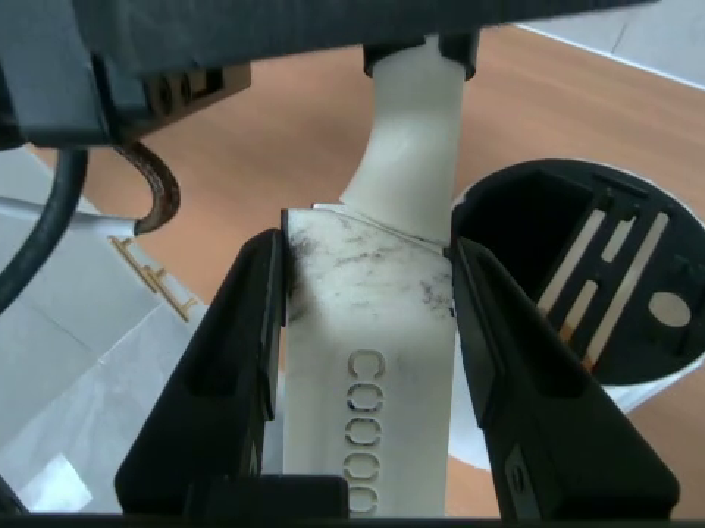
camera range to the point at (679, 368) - 23.4 cm
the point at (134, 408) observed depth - 125.7 cm
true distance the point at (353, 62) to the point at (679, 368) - 63.9 cm
